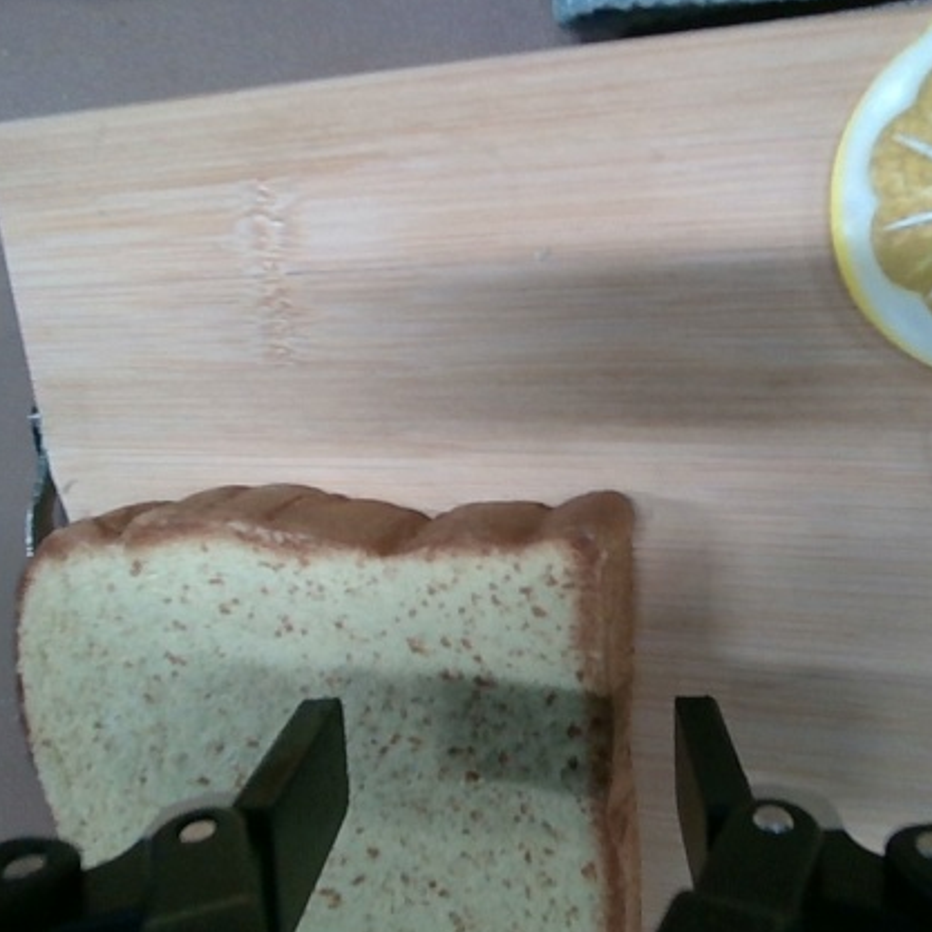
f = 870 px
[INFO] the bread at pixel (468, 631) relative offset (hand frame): Left by 0.3 inches; up by 0.8 inches; back by 0.1 inches
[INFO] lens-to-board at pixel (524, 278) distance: 6.2 inches
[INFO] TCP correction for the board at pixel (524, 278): Right by 0.1 inches; up by 3.4 inches
